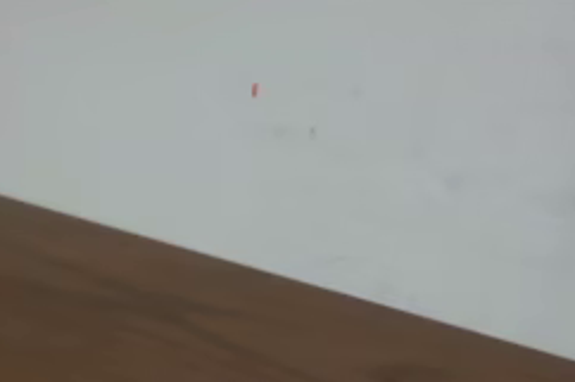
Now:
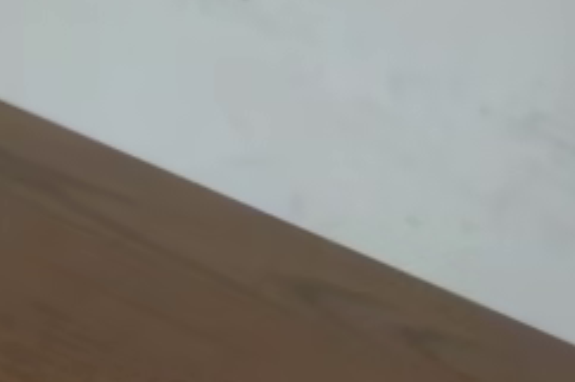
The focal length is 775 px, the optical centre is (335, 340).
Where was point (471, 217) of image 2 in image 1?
[535, 285]
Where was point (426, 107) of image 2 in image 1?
[479, 201]
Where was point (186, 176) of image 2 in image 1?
[286, 276]
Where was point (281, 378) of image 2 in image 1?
out of view
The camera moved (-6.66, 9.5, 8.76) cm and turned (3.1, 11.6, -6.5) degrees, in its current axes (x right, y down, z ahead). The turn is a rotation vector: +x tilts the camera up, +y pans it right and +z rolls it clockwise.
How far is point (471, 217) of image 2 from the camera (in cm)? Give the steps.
Same point in image 1: (535, 285)
Lens distortion: small
With the camera's turn undone = (535, 285) rotated by (-3.1, -11.6, 6.5) degrees = (376, 342)
Shift in y = 342 − 217 = 125 px
Pixels from centre = 342 − 340 = 2 px
Depth = (focal length × move down − pixels from centre × move ahead) ÷ shift = (775 × 9.5 − 2 × 8.76) ÷ 125 = (7362.5 − 17.52) ÷ 125 = 7344.98 ÷ 125 = 58.8 cm
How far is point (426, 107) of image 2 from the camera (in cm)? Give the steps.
Same point in image 1: (479, 201)
Lens distortion: small
With the camera's turn undone = (479, 201) rotated by (-3.1, -11.6, 6.5) degrees = (332, 254)
Shift in y = 254 − 107 = 147 px
Pixels from centre = 254 − 340 = -86 px
Depth = (focal length × move down − pixels from centre × move ahead) ÷ shift = (775 × 9.5 − (-86) × 8.76) ÷ 147 = (7362.5 − (-753.36)) ÷ 147 = 8115.86 ÷ 147 = 55.2 cm
